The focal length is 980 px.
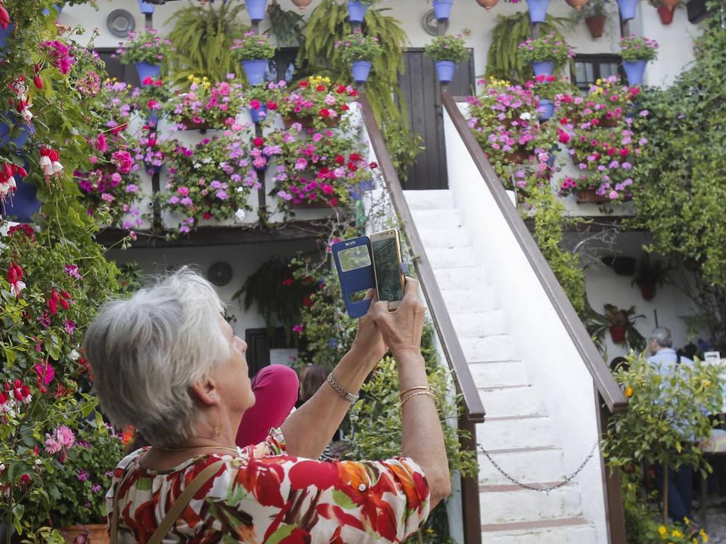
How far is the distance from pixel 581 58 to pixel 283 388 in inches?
362

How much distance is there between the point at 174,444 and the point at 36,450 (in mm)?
2080

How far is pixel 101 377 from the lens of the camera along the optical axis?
1741 mm

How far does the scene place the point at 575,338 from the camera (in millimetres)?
6300

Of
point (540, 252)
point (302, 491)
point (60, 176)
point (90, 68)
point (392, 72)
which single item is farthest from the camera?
point (392, 72)

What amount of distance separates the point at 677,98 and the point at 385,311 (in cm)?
870

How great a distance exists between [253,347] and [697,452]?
17.7 ft

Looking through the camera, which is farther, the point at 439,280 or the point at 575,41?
the point at 575,41

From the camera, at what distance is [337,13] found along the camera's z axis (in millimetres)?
10012

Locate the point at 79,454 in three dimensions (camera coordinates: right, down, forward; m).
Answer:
(-1.34, 0.86, 4.65)

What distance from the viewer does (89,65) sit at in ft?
17.2

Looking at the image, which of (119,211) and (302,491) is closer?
(302,491)

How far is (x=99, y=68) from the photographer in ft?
18.3

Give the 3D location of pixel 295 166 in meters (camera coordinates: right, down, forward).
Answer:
(-0.60, -0.94, 8.79)

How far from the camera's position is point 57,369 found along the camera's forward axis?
175 inches

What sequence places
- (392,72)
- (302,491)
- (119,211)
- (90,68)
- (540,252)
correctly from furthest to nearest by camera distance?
(392,72) > (119,211) > (540,252) > (90,68) > (302,491)

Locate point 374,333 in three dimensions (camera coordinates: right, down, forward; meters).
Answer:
(0.03, 0.13, 2.10)

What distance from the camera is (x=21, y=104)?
3.21 meters

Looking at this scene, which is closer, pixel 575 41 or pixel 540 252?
pixel 540 252

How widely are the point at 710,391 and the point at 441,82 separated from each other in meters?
5.22

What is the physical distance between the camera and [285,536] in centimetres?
157

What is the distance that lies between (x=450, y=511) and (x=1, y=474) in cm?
354

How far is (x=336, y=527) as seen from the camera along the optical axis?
5.13 feet
